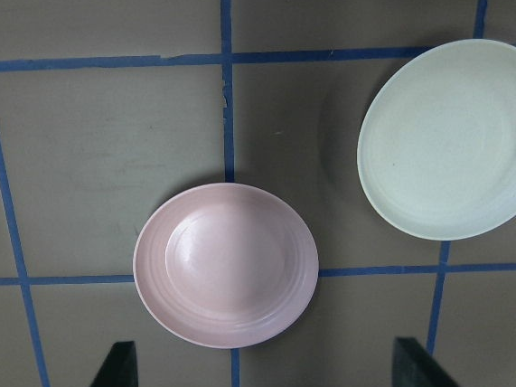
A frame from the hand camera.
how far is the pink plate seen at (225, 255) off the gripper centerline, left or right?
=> Roughly 17 millimeters to the left for the pink plate.
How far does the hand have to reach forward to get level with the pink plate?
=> Roughly 316 millimeters.
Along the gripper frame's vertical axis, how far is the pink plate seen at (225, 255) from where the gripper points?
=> The gripper's vertical error to the pink plate seen at (225, 255), expressed in its own frame, is 41 millimeters down.
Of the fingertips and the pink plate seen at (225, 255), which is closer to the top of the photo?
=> The pink plate seen at (225, 255) is closer to the top edge than the fingertips.
